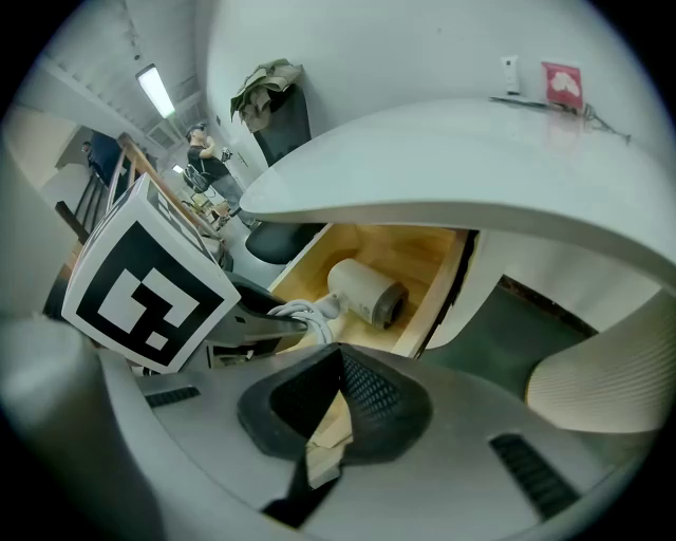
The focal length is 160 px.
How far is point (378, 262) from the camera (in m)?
0.307
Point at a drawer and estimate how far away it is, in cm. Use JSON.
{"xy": [442, 276], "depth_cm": 14.7}
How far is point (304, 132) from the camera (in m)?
0.577
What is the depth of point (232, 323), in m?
0.090
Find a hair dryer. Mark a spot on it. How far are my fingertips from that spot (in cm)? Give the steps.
Where the fingertips would meet: at (329, 342), depth ≈ 10.7 cm
Hair dryer: at (363, 292), depth ≈ 19.8 cm
Forward = object depth − fingertip depth = 19.8 − 10.7 = 9.1 cm
Right of the fingertips ≈ 3.7 cm
Down from the fingertips ≈ -2.2 cm
Straight-line distance = √(forward² + right² + down²) = √(9.1² + 3.7² + (-2.2)²) = 10.1 cm
